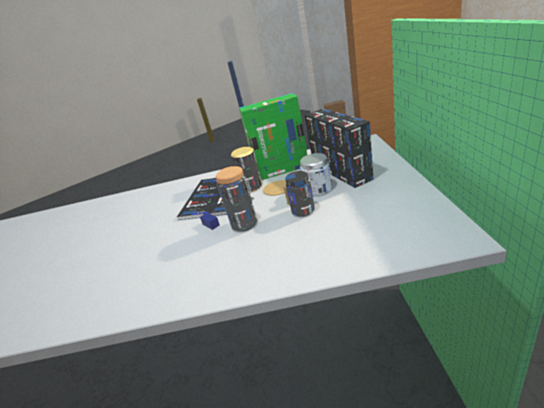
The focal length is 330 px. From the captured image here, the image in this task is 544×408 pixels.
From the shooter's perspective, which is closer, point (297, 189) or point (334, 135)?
point (297, 189)

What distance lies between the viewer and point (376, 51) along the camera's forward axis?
7.775 feet

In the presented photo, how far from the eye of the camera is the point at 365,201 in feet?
2.689

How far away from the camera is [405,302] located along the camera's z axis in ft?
4.929

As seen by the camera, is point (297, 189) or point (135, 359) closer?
point (297, 189)

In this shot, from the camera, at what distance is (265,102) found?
96.8 cm

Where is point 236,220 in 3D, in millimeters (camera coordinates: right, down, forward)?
(-85, 40, 797)

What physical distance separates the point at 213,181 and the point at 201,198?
10.8 cm

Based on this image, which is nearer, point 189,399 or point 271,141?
point 271,141

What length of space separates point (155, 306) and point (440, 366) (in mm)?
1100

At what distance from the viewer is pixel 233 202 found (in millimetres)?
771

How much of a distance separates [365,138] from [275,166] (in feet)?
0.994

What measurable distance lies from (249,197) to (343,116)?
34.6 centimetres

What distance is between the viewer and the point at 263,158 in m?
1.013

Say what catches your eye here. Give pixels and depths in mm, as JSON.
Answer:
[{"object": "can", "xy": [248, 167], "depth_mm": 948}, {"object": "block", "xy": [210, 221], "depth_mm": 845}, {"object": "box", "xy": [275, 134], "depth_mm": 988}]

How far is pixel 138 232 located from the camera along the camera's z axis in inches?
36.55

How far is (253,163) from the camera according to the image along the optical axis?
955 millimetres

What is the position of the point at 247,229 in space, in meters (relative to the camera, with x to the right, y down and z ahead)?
(-0.059, 0.064, 0.815)
